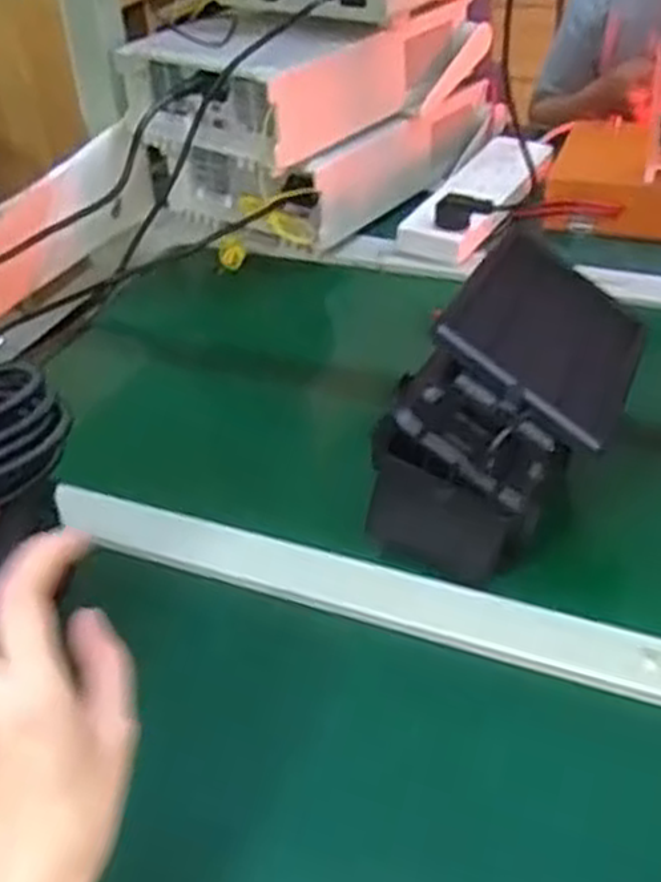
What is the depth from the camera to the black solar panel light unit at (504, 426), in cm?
65.8
